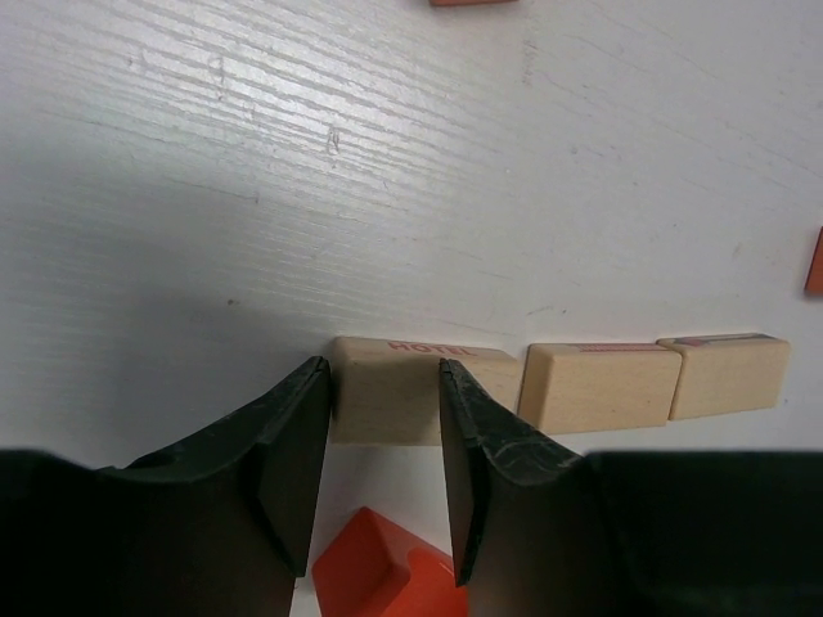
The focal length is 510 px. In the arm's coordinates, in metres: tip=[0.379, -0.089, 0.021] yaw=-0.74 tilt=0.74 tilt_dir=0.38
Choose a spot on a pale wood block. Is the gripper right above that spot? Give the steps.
Pale wood block: at (733, 372)
Going straight down, the gripper lands at: (383, 370)
Gap right in the picture: about 0.143 m
Gap up in the picture: about -0.017 m
Picture right, in the arm's axes = (cos(yaw), sin(yaw)) = (cos(-0.74), sin(-0.74)) = (0.738, -0.674)
Picture up, in the arm's axes = (-sin(yaw), cos(yaw)) = (0.674, 0.738)
Move = gap right * picture right + gap up * picture up = 0.143 * (0.738, -0.674) + (-0.017) * (0.674, 0.738) = (0.094, -0.109) m
Target = tip + move = (0.379, -0.089) + (0.094, -0.109) = (0.473, -0.198) m
Distance to move = sqrt(0.094^2 + (-0.109)^2) = 0.144 m
Lined up (within 0.02 m)? 0.144 >= 0.02, so no
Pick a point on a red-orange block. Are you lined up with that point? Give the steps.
Red-orange block: at (378, 571)
Going straight down, the gripper lands at: (383, 370)
Gap right in the picture: about -0.006 m
Gap up in the picture: about -0.058 m
Picture right, in the arm's axes = (cos(yaw), sin(yaw)) = (cos(-0.74), sin(-0.74)) = (0.738, -0.674)
Picture up, in the arm's axes = (-sin(yaw), cos(yaw)) = (0.674, 0.738)
Move = gap right * picture right + gap up * picture up = -0.006 * (0.738, -0.674) + (-0.058) * (0.674, 0.738) = (-0.044, -0.039) m
Target = tip + move = (0.379, -0.089) + (-0.044, -0.039) = (0.335, -0.128) m
Distance to move = sqrt((-0.044)^2 + (-0.039)^2) = 0.059 m
Lined up (within 0.02 m)? 0.059 >= 0.02, so no
